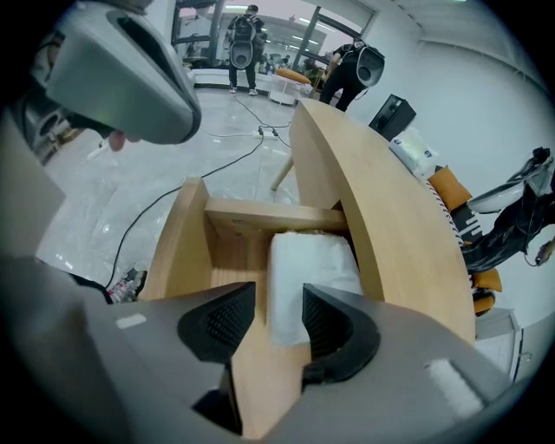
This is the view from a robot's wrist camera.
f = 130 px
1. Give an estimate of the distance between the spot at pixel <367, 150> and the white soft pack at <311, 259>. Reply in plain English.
Best guess: 20.0 centimeters.
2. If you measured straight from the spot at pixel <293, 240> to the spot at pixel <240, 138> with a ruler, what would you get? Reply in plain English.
Approximately 102.6 centimeters.
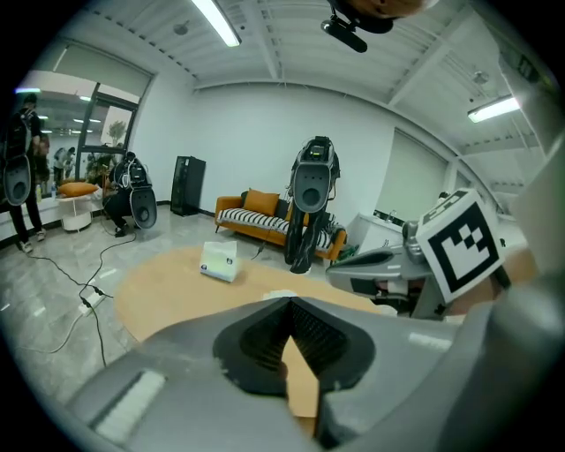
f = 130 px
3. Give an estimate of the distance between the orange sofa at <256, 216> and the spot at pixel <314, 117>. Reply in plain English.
Best guess: 175.4 centimeters.
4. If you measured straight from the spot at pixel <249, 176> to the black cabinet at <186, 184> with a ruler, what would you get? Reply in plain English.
Approximately 108.5 centimeters.
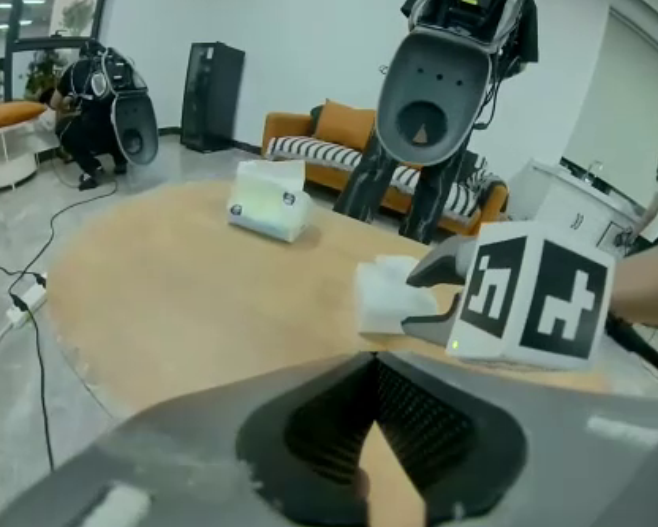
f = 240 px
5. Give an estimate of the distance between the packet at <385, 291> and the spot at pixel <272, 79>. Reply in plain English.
Best guess: 243.3 centimeters.
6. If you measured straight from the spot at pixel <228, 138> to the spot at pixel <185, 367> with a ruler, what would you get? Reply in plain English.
Approximately 268.2 centimeters.
